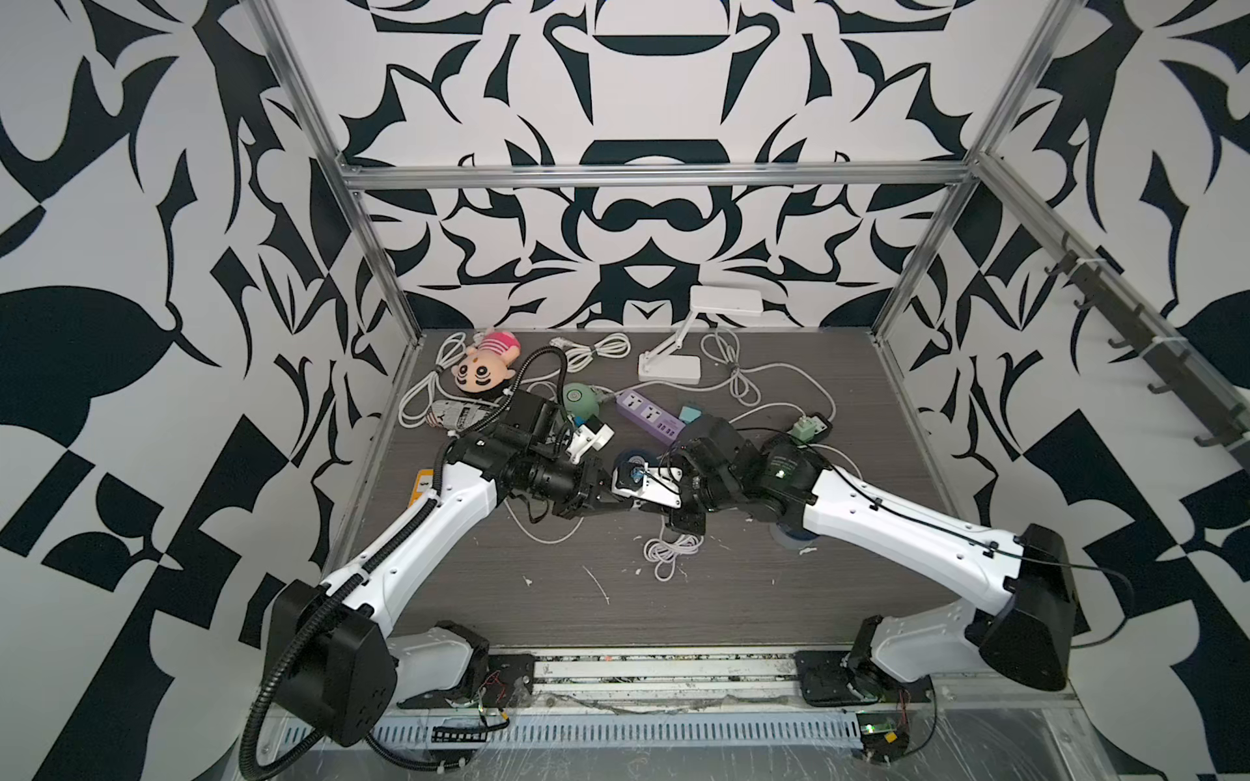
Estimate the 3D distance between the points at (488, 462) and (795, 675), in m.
0.59
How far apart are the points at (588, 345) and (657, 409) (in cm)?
24.2
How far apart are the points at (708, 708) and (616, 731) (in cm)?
13.9
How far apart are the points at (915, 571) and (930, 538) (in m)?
0.05
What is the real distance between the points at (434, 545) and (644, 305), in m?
0.84
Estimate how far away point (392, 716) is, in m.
0.73
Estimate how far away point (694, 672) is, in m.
0.77
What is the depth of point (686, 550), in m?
0.86
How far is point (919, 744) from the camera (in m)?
0.70
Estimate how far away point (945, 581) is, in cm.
45.1
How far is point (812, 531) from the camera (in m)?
0.51
